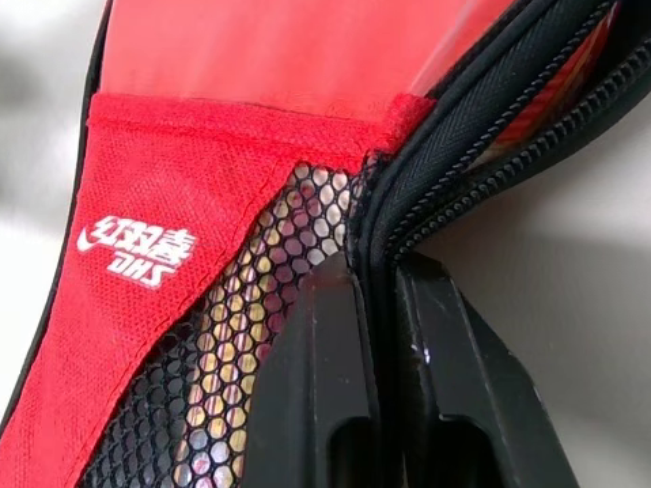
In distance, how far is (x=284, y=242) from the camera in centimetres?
10.4

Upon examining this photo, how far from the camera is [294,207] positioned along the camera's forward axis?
10.4 cm

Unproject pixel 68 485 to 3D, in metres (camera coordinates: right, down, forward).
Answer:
(-0.058, 0.055, 0.122)

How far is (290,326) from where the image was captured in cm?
7.4

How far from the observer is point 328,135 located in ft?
0.337

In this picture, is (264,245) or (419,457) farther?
(264,245)

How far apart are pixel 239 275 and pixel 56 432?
6.6 cm

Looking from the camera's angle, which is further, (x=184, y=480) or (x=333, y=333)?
(x=184, y=480)

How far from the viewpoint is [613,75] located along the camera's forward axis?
77mm

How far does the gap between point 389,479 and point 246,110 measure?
0.263ft

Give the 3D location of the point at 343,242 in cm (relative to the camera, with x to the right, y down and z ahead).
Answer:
(0.3, 0.0, 9.2)

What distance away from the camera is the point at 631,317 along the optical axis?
0.092 metres

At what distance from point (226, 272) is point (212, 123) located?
36 millimetres

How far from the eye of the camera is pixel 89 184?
0.502 feet

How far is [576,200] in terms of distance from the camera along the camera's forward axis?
99mm

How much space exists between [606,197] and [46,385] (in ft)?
0.456

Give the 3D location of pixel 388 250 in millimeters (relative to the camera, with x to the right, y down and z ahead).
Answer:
(9, 1, 82)

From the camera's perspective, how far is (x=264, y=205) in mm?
108

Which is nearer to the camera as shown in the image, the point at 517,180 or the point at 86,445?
the point at 517,180

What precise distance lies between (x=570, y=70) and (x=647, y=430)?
59mm

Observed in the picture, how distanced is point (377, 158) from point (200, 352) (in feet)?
0.177
